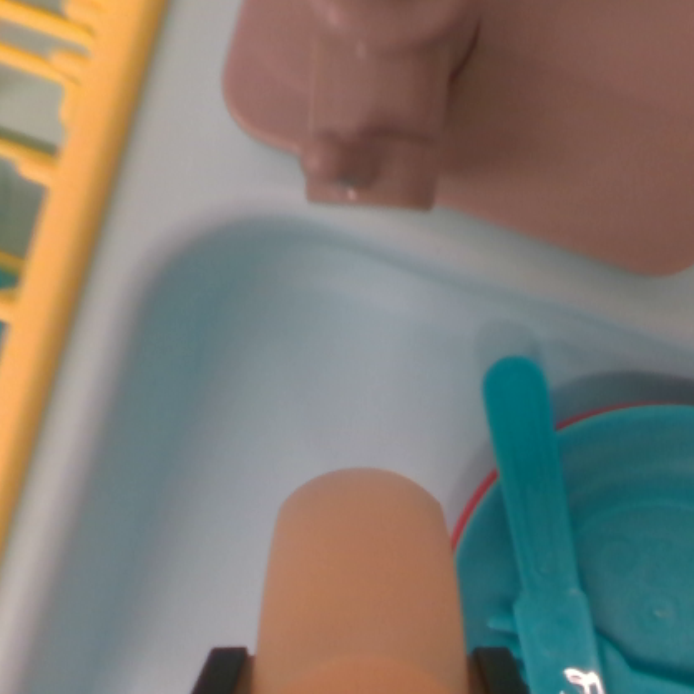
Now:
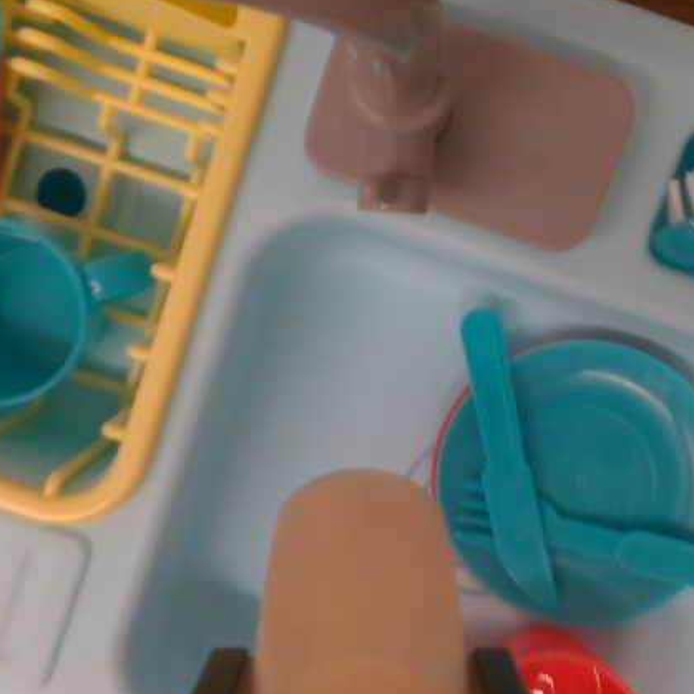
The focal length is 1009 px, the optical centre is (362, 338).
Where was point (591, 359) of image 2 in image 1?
[681, 432]
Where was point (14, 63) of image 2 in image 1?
out of view
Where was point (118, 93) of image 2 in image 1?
out of view
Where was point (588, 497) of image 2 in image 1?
[674, 638]
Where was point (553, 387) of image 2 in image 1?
[622, 473]
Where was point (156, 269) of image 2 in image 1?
out of view
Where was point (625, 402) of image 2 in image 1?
out of view
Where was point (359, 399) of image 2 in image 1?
hidden
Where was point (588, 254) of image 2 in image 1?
out of view
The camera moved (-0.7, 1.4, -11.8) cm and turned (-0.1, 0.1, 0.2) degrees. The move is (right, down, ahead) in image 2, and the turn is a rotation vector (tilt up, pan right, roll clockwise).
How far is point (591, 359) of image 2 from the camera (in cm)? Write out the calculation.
Same point in image 1: (681, 432)
Lens distortion: small
With the camera's turn undone = (681, 432) rotated by (0.1, -0.1, -0.2) degrees = (679, 429)
Parallax in x = 679 - 591 = 88 px
Pixels from centre = 679 - 362 = 317 px
Depth = (focal length * move right - pixels from centre * move ahead) / parallax = (1009 * (-0.7) - 317 * (-11.8)) / 88 = (-706.3 - (-3740.6)) / 88 = 3034.3 / 88 = 34.5 cm
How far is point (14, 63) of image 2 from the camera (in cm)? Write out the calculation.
Same point in image 1: out of view, so can't triangulate
Estimated depth: about 31.5 cm
